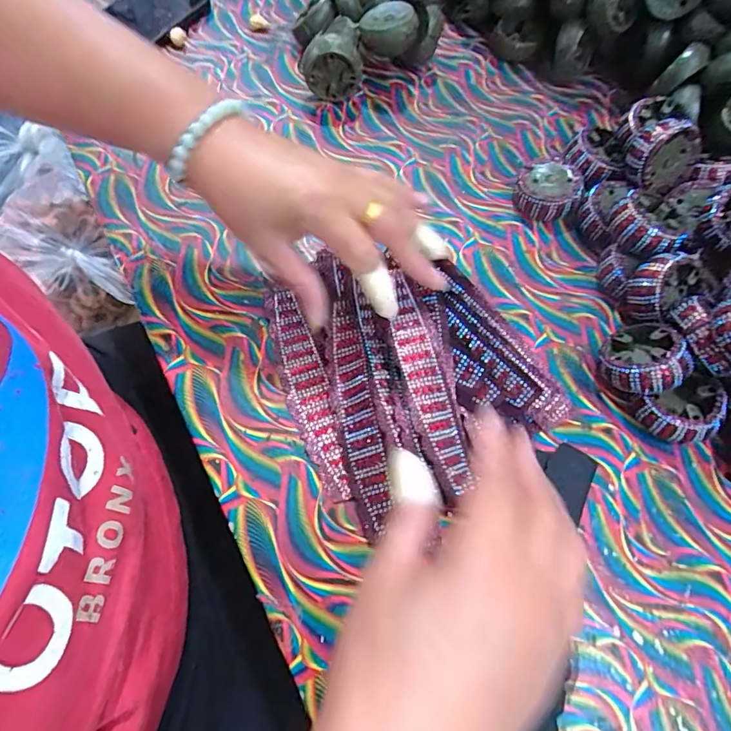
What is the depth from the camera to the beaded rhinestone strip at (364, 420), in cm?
30.4
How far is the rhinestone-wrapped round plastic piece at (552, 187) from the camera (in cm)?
39.5
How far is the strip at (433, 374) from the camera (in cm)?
30.0
